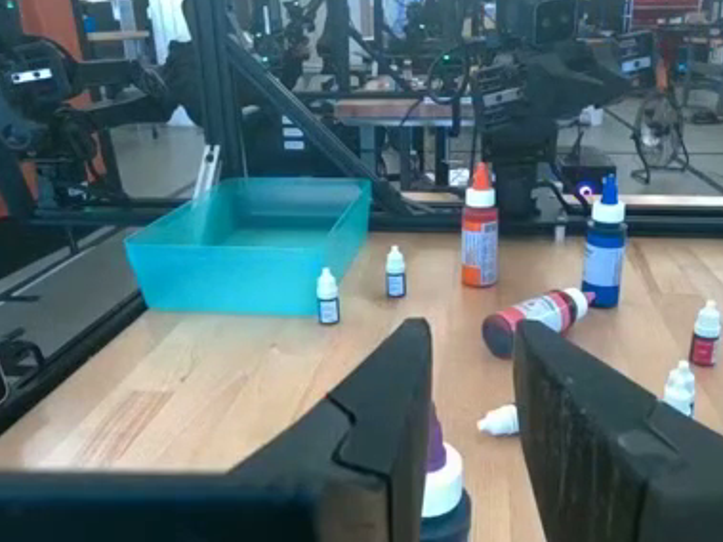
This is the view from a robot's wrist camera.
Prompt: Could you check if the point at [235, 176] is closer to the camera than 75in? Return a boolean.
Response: true

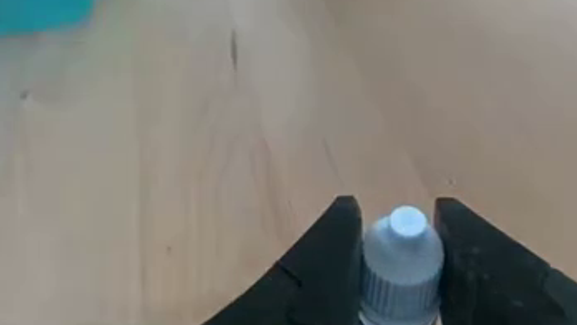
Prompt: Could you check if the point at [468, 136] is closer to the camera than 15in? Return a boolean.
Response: true

